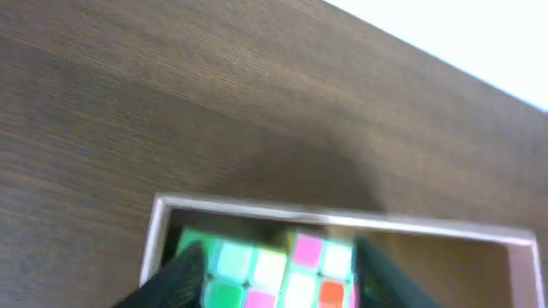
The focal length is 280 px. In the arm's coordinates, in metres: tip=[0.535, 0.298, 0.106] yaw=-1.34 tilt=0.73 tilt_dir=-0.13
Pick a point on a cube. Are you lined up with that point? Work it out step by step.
Cube: pixel (267, 273)
Spot straight below the gripper: (240, 243)
Error right in the picture ~ 0.015 m
Error up in the picture ~ -0.015 m
Picture right, in the arm's axes = (cos(yaw), sin(yaw)) = (cos(-1.34), sin(-1.34)) = (0.229, -0.973)
Picture up, in the arm's axes = (-sin(yaw), cos(yaw)) = (0.973, 0.229)
Move = error right * picture right + error up * picture up = 0.015 * (0.229, -0.973) + (-0.015) * (0.973, 0.229) = (-0.011, -0.018) m
New position = tip + move = (0.535, 0.298) + (-0.011, -0.018) = (0.524, 0.280) m
Length of the move = sqrt((-0.011)**2 + (-0.018)**2) = 0.021 m
Lined up (within 0.02 m)? 0.021 >= 0.02, so no
